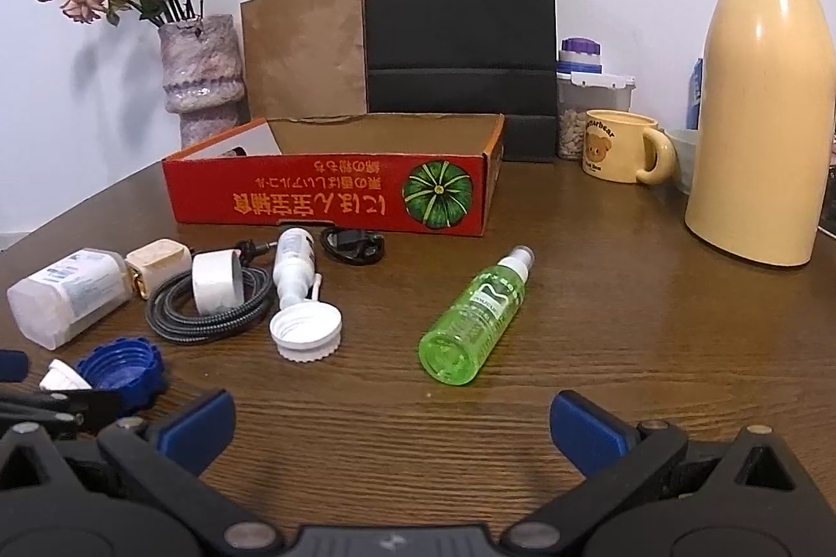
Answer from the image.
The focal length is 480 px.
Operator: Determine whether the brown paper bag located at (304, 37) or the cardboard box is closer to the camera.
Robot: The cardboard box
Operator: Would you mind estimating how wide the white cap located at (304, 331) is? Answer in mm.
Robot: 40 mm
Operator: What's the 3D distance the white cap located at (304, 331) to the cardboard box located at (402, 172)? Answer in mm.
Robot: 183 mm
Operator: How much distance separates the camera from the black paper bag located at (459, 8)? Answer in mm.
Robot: 558 mm
